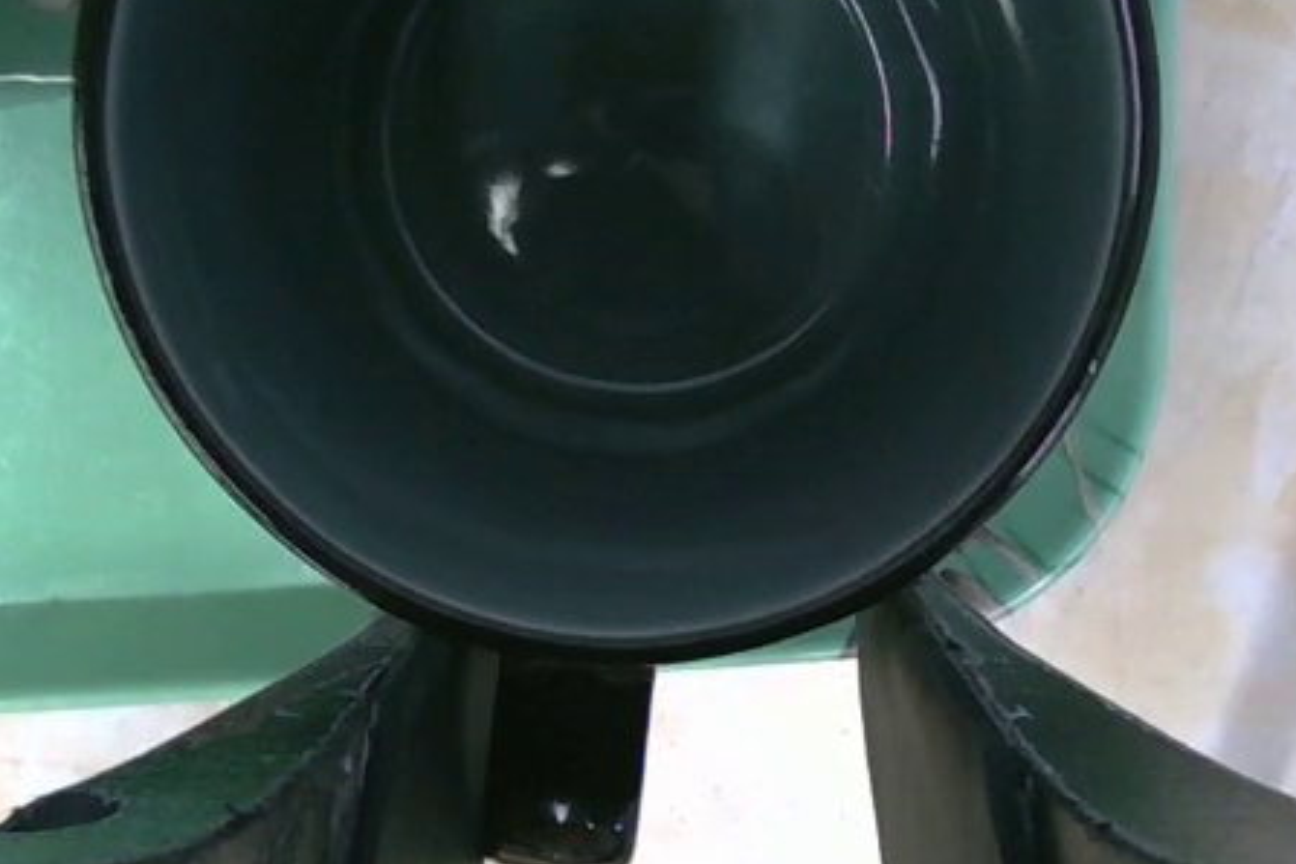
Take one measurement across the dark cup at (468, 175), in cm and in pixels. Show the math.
True span ≈ 8.1 cm
Endpoints: (85, 175), (1158, 175)
Span in the image = 1158 − 85 = 1073 px
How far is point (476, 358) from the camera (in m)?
0.12
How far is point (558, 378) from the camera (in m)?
0.12
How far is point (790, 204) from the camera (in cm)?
12.1
